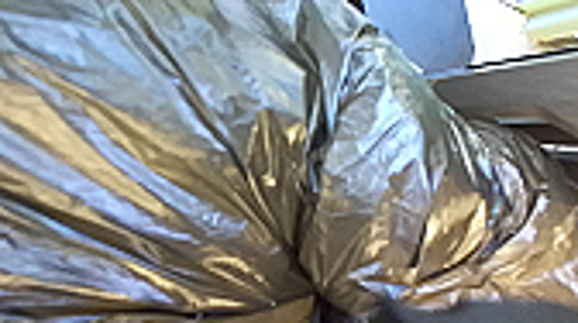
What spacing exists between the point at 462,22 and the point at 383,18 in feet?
0.726

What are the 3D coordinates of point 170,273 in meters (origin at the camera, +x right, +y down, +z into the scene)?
(-0.050, 0.047, 0.132)

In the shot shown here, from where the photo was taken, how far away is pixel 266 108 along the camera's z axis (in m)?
0.126

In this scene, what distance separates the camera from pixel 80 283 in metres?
0.131

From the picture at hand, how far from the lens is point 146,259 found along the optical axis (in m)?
0.131

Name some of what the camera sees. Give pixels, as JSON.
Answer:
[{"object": "shiny trash bag", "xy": [197, 163]}]

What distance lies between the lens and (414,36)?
1.791ft

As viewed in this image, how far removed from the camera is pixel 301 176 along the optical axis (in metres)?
0.124

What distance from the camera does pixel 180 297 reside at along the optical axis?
133 mm

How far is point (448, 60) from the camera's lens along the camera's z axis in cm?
58.2

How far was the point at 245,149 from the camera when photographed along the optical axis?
127mm

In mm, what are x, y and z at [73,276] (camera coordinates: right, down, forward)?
(-90, 48, 130)
